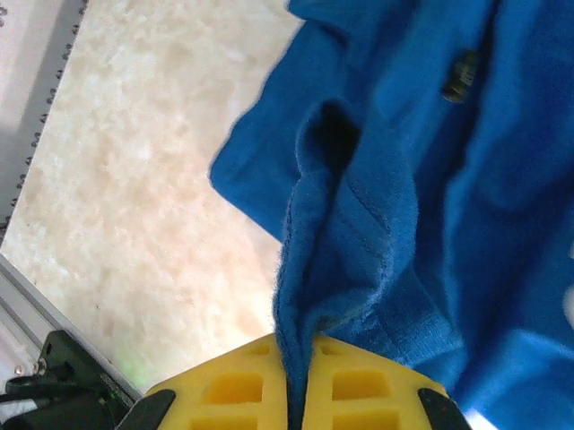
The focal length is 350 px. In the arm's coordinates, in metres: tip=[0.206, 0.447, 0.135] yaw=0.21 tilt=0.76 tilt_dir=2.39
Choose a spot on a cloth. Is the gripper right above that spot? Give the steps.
Cloth: pixel (467, 277)
Going straight down, the gripper lands at: (385, 310)
Offset right in the picture ~ 0.042 m
Offset up in the picture ~ 0.018 m
Picture right, in the arm's axes = (cos(yaw), sin(yaw)) = (cos(0.21), sin(0.21)) = (0.978, 0.208)
Picture up, in the arm's axes = (-sin(yaw), cos(yaw)) = (-0.208, 0.978)
Move = offset right * picture right + offset up * picture up = 0.042 * (0.978, 0.208) + 0.018 * (-0.208, 0.978) = (0.037, 0.026) m
New position = tip + move = (0.206, 0.447) + (0.037, 0.026) = (0.243, 0.473) m
Length of the move = sqrt(0.037**2 + 0.026**2) = 0.045 m
Lined up (within 0.02 m)? 0.045 >= 0.02, so no
